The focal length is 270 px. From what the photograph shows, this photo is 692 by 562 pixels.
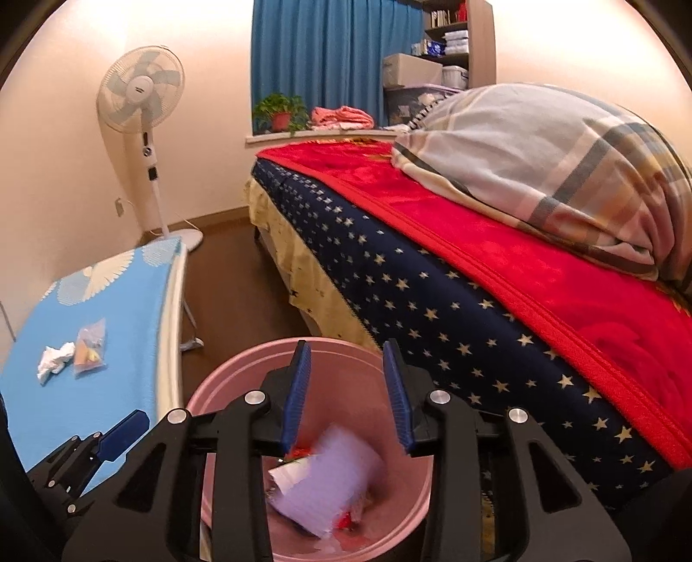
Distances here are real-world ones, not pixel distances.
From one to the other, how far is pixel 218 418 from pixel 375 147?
1036mm

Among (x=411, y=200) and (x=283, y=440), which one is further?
(x=411, y=200)

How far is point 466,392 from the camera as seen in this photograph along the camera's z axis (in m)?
0.18

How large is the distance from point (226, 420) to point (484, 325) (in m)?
0.17

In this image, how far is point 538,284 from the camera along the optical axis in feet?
0.53

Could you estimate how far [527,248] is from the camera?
20.1cm

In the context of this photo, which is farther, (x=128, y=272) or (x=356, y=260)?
(x=128, y=272)

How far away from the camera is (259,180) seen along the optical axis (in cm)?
79.5

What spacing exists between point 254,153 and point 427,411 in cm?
163.5

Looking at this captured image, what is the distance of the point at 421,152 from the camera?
37.8 centimetres

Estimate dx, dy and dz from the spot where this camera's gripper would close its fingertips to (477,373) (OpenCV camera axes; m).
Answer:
(0.095, 0.029, 0.041)

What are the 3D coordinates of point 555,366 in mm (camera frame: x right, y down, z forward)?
(127, 50, 119)

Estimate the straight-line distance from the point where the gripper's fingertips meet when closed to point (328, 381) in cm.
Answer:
20.7

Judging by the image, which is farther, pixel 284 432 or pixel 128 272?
pixel 128 272

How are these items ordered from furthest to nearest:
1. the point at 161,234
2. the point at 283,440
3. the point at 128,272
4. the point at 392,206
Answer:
1. the point at 161,234
2. the point at 128,272
3. the point at 392,206
4. the point at 283,440

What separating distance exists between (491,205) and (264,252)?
1.13 m

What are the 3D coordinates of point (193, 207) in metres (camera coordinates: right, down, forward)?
(-0.901, -0.455, 1.350)

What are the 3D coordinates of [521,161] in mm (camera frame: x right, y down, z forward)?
(184, -128, 211)

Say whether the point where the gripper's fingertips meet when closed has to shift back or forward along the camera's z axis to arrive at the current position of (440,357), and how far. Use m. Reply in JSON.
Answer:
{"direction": "forward", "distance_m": 0.078}

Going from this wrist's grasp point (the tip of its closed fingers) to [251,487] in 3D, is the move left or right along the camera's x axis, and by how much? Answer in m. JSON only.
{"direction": "left", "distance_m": 0.022}

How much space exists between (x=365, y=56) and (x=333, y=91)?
0.50 metres

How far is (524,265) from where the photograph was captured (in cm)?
18.4

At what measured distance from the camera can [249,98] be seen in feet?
3.84

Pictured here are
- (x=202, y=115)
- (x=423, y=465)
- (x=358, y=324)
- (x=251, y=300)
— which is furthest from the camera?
(x=202, y=115)

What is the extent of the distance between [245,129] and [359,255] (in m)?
1.43

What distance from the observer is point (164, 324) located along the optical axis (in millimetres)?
302

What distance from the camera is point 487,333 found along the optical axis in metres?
0.16
